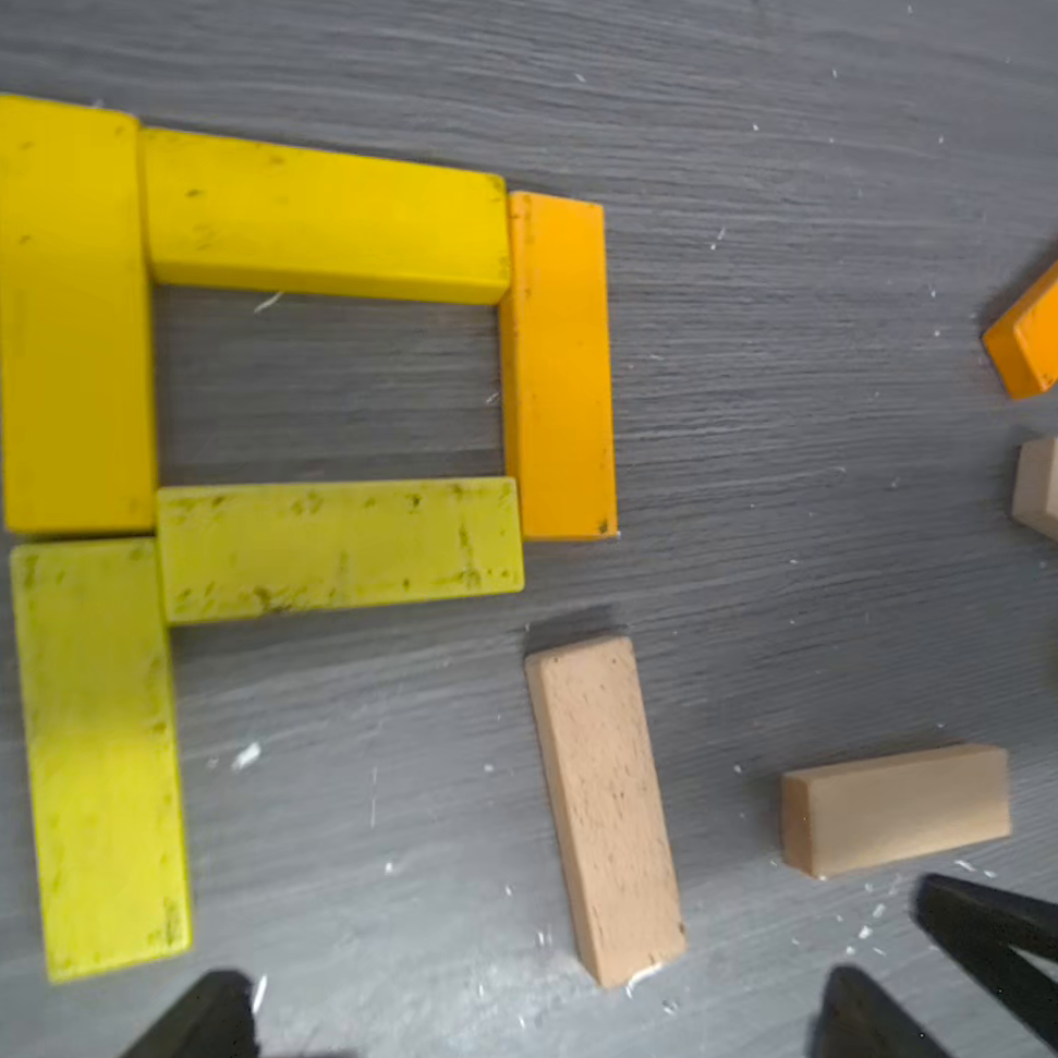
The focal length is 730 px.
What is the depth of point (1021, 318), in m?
0.275
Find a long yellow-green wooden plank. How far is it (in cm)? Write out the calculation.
Location: (283, 548)
Edge pixels: (162, 556), (520, 536)
Apparent span = √((520 - 162)² + (556 - 536)²) = 359 px
True span ≈ 8.8 cm
Distance from the camera = focal length × true span / apparent span = 730 × 8.8 / 359 = 17.9 cm
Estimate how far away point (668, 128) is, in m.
0.239
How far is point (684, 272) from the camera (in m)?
0.239
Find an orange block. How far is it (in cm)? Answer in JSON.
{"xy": [1038, 339], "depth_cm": 27.9}
